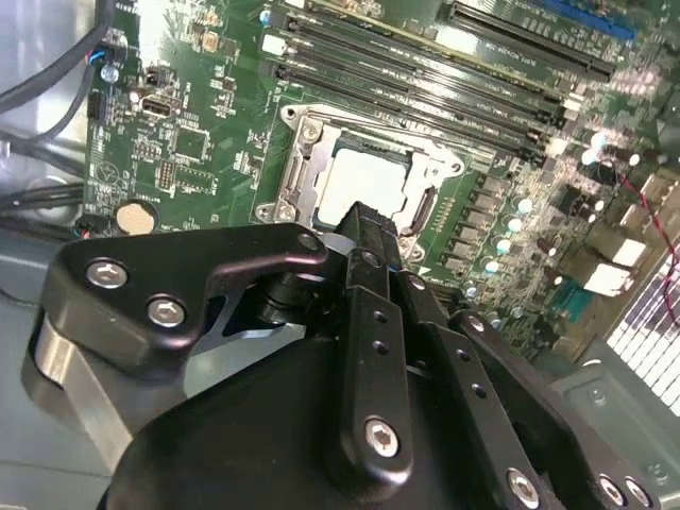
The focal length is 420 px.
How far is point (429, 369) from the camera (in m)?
0.095
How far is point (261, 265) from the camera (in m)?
0.098
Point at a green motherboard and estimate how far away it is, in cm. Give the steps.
Location: (485, 121)
Endpoints: (87, 176), (672, 176)
Apparent size = 672 − 87 = 585 px
Real size ≈ 32.4 cm
Distance from the camera = focal length × real size / apparent size = 420 × 32.4 / 585 = 23.3 cm
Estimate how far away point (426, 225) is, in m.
0.252
